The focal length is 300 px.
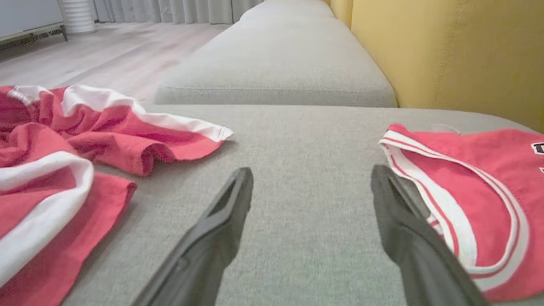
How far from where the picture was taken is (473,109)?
0.54 meters

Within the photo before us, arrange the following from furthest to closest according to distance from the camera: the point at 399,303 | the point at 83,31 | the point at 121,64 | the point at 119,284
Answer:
1. the point at 83,31
2. the point at 121,64
3. the point at 119,284
4. the point at 399,303

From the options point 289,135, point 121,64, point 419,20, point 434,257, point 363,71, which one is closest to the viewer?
point 434,257

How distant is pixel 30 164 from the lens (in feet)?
0.78

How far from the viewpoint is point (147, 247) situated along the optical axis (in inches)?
8.60

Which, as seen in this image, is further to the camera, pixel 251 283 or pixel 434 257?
pixel 251 283

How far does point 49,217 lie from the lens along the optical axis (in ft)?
0.68

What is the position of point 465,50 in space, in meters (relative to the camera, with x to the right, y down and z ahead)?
(0.352, -0.188, 0.494)

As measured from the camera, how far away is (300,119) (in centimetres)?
39.8

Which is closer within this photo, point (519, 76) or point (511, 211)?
point (511, 211)

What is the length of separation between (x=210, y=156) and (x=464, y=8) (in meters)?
0.50

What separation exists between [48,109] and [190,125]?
15.3 cm

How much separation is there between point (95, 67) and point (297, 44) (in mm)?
1732

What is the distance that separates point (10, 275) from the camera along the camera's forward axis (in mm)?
178

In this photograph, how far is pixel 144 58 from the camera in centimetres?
224.9

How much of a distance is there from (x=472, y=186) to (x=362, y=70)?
0.53 meters

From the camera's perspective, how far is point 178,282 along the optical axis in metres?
0.07

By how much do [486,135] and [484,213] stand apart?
11.6 centimetres

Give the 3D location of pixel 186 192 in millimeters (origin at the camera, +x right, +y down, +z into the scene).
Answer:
(-73, 34, 265)

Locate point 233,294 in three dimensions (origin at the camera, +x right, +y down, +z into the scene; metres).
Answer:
(-0.024, 0.088, 0.187)

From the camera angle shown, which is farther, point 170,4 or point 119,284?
point 170,4

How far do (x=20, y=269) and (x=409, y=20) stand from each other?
2.473 ft

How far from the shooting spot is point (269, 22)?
1244mm
